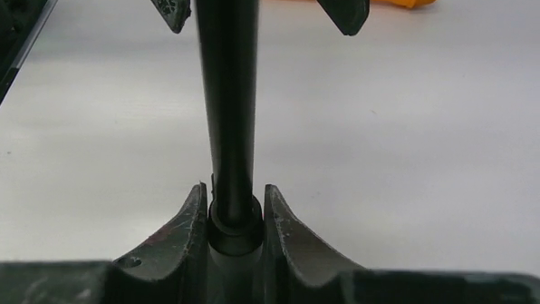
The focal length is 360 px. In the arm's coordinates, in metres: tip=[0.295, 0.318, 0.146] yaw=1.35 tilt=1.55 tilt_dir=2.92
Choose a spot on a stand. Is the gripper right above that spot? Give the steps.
Stand: at (226, 62)
Spot straight below the gripper: (238, 291)
Offset right in the image ≈ -0.004 m
Offset up in the image ≈ -0.022 m (measured in the arm's xy plane; from this camera angle, the point appears above the landing spot)
Image right, in the arm's axes = (cos(yaw), sin(yaw)) = (cos(1.35), sin(1.35)) = (0.219, 0.976)
Image up, in the arm's axes = (-sin(yaw), cos(yaw)) = (-0.976, 0.219)
Move = offset right × image right + offset up × image up = -0.004 × (0.219, 0.976) + (-0.022) × (-0.976, 0.219) = (0.021, -0.009) m
Goal = tip + move = (0.295, 0.318) + (0.021, -0.009) = (0.316, 0.309) m
Distance to move = √(0.021² + (-0.009)²) = 0.023 m
Lined up (within 0.02 m)? 0.023 ≥ 0.02, so no
